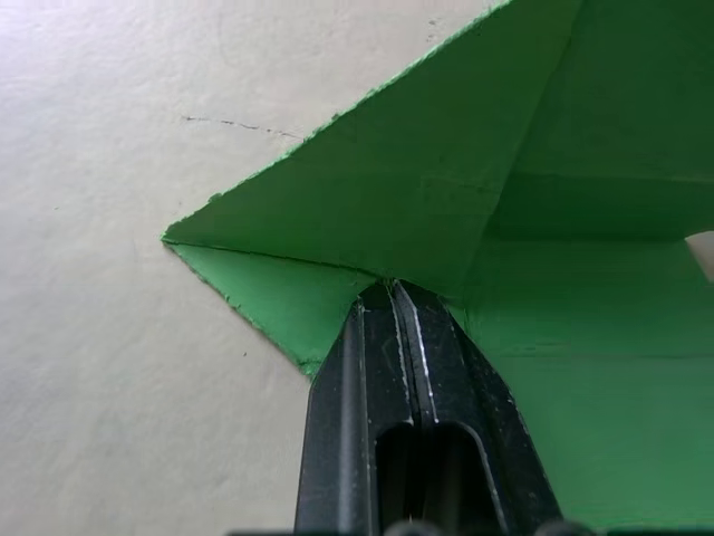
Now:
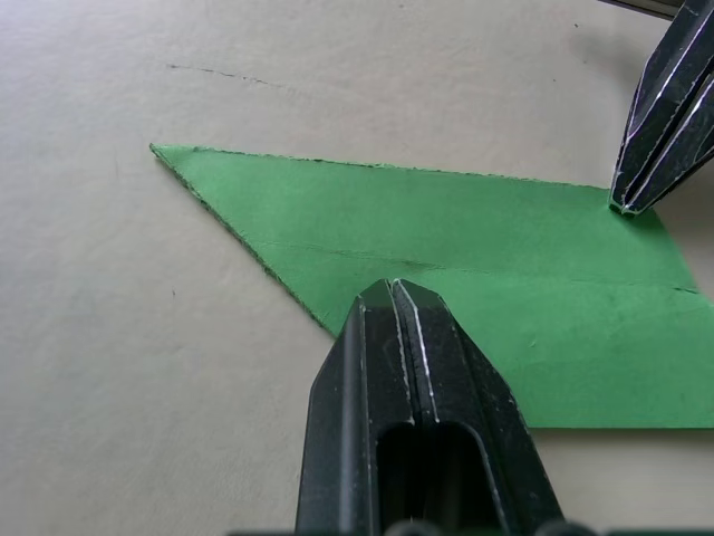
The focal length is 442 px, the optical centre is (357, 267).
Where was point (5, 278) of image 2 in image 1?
[16, 400]
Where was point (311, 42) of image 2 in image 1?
[339, 83]
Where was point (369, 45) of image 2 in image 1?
hidden
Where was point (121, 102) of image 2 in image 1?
[133, 166]
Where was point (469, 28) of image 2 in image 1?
hidden
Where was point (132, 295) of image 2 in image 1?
[164, 414]
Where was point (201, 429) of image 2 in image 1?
out of view
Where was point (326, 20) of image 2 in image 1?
[352, 55]
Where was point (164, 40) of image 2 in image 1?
[176, 86]
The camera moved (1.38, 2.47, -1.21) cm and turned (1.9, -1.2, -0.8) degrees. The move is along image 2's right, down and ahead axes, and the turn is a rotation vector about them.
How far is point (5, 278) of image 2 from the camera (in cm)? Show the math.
In image 1: (16, 400)
Lens distortion: small
Without the rotation = (16, 400) rotated by (-1.9, 1.2, 0.8) degrees = (25, 409)
Disparity in y = 409 - 278 = 131 px
Pixels from centre = 409 - 267 = 142 px
Depth = (focal length * move down - pixels from centre * move ahead) / disparity = (442 * 2.47 - 142 * (-1.21)) / 131 = (1091.74 - (-171.82)) / 131 = 1263.56 / 131 = 9.6 cm
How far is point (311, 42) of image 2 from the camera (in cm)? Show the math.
In image 1: (339, 83)
Lens distortion: small
Without the rotation = (339, 83) rotated by (-1.9, 1.2, 0.8) degrees = (351, 100)
Disparity in y = 100 - 42 = 58 px
Pixels from centre = 100 - 267 = -167 px
Depth = (focal length * move down - pixels from centre * move ahead) / disparity = (442 * 2.47 - (-167) * (-1.21)) / 58 = (1091.74 - 202.07) / 58 = 889.67 / 58 = 15.3 cm
